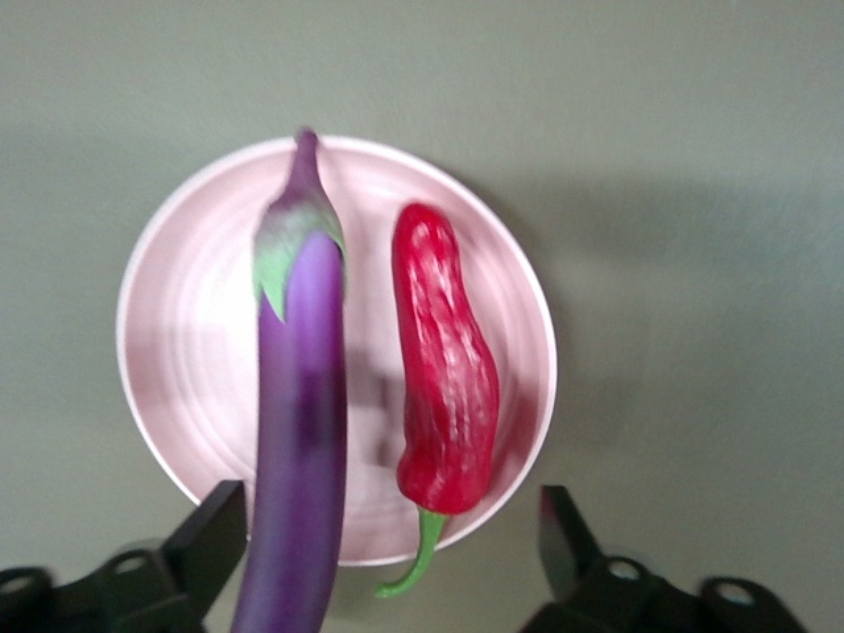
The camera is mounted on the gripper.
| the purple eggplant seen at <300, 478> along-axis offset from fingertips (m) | 0.040 |
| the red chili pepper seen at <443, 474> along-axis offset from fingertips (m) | 0.051 |
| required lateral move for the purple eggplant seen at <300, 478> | left |
